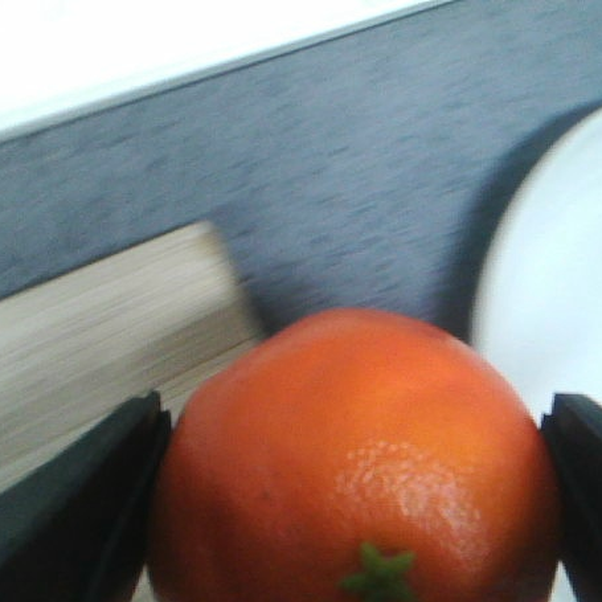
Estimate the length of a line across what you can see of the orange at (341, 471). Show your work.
True size: about 6.0 cm
Opposite edges: (160, 471), (552, 471)
Size in the image = 552 - 160 = 392 px
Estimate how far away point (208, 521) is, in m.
0.087
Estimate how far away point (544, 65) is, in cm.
24.2
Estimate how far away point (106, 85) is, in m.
0.180
